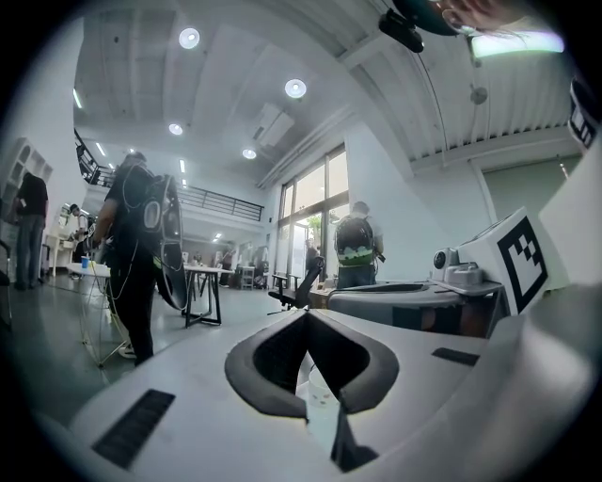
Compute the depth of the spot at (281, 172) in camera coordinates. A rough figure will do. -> 544 cm
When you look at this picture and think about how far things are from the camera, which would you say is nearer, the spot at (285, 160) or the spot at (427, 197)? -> the spot at (427, 197)
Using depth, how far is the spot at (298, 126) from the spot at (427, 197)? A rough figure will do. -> 408 cm
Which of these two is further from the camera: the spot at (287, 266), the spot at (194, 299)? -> the spot at (287, 266)
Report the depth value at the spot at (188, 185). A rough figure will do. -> 453 cm
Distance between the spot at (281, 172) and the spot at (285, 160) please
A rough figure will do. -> 75 cm
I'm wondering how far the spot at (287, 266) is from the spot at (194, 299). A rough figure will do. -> 295 cm
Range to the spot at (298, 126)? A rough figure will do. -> 374 cm
